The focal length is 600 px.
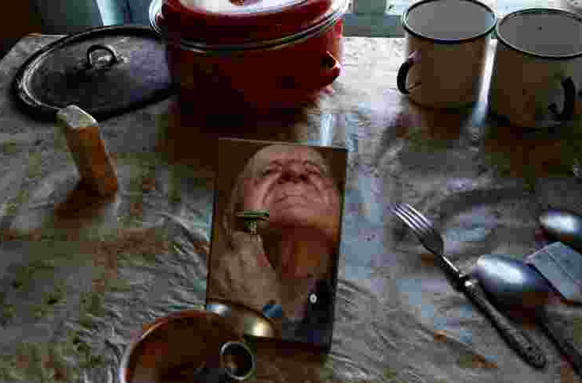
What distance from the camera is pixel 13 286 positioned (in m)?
0.64

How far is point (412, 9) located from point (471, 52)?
109 millimetres

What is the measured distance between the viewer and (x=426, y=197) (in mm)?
698

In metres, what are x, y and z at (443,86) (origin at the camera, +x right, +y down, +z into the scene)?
(0.20, -0.14, 0.79)

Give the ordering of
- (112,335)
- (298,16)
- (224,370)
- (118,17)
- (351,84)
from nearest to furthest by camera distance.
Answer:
1. (224,370)
2. (112,335)
3. (298,16)
4. (351,84)
5. (118,17)

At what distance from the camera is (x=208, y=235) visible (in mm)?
678

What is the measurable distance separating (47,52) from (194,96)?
0.30 meters

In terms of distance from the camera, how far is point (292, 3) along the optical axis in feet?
2.38

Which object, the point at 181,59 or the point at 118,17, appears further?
the point at 118,17

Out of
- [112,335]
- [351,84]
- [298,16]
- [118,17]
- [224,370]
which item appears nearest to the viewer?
[224,370]

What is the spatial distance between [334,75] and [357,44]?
0.73 ft

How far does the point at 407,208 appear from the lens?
670mm

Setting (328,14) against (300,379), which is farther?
(328,14)

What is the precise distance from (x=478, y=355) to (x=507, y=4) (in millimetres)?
915

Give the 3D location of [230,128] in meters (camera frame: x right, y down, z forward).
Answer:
(-0.08, -0.09, 0.82)

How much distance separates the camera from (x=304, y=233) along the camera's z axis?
57 centimetres

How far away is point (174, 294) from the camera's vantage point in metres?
0.62

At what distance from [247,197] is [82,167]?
25cm

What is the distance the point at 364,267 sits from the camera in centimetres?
63

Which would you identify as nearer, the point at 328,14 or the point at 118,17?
the point at 328,14

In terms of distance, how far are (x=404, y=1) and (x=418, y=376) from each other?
90 cm

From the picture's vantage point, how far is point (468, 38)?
0.73 metres

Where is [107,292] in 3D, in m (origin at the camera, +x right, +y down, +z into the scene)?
(-0.19, 0.10, 0.63)
